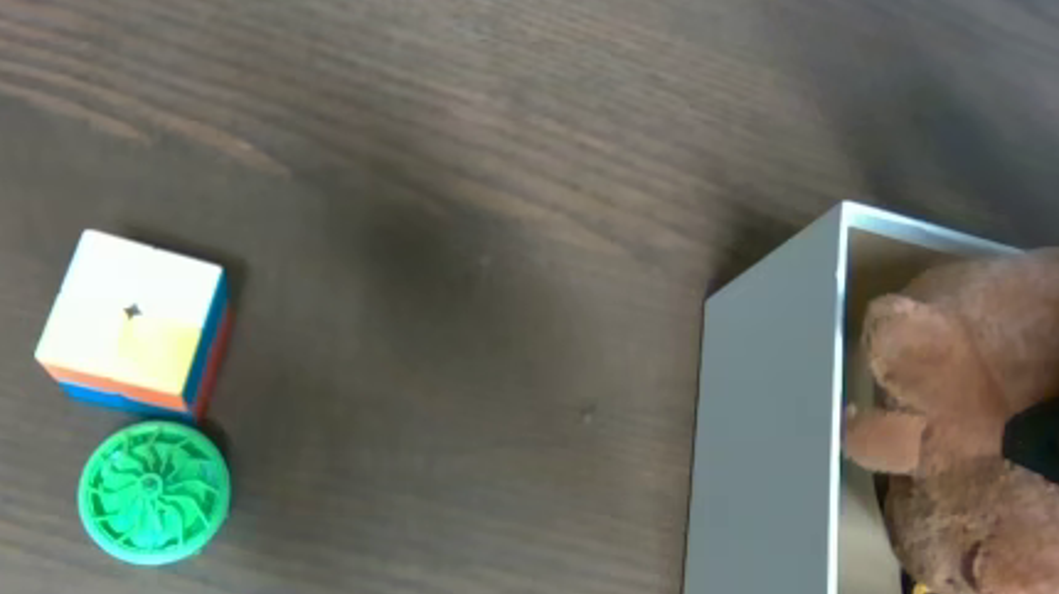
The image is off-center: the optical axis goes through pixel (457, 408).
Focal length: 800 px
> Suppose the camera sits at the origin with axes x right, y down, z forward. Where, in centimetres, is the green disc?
(-10.9, 2.5, 28.5)
